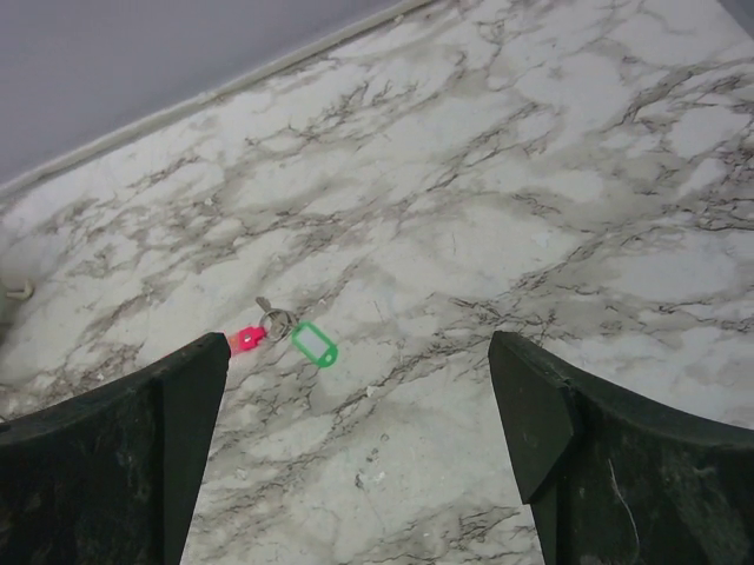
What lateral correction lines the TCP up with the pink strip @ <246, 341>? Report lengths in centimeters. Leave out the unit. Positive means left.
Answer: +10.7
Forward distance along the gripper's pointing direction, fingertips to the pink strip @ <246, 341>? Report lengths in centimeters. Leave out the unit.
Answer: 14.2
